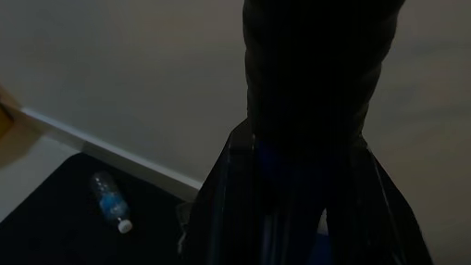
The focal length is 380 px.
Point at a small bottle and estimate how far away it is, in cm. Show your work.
Location: (113, 206)
Opposite edges: (101, 208), (122, 196)
Span in pixels = √((122 - 101)² + (208 - 196)²) = 24 px
Real span ≈ 5.6 cm
Depth = focal length · real span / span in pixels = 380 · 5.6 / 24 = 88.7 cm
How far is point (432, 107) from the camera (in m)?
0.423
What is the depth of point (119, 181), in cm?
102.2
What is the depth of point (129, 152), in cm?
96.8
